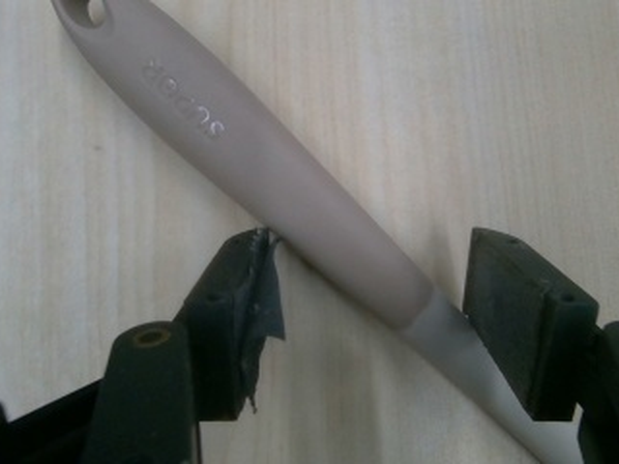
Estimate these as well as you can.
Range to the surface at (440,203)?
Around 5 inches

What depth does the camera see the surface at (548,219) at?
Around 5 inches

What depth does the camera see the beige handle at (240,145) at?
Around 4 inches

Give me the depth of the surface at (107,219).
Around 5 inches

Estimate depth: the surface at (29,149).
Around 5 inches

